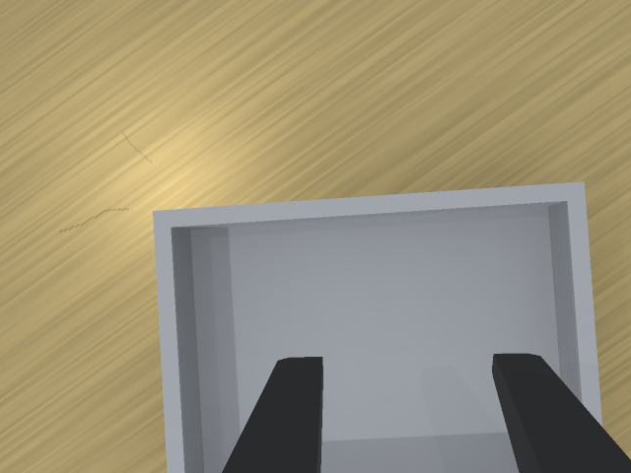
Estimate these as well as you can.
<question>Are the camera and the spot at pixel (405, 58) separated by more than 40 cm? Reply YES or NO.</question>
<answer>NO</answer>
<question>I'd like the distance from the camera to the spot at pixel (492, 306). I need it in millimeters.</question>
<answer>178 mm</answer>
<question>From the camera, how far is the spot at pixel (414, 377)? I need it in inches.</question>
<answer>7.0 in</answer>
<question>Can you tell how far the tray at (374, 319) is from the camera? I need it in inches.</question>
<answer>7.1 in</answer>
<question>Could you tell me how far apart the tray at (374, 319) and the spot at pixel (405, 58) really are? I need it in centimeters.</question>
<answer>7.1 cm</answer>
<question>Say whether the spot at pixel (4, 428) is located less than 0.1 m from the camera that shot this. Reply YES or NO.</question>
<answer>NO</answer>
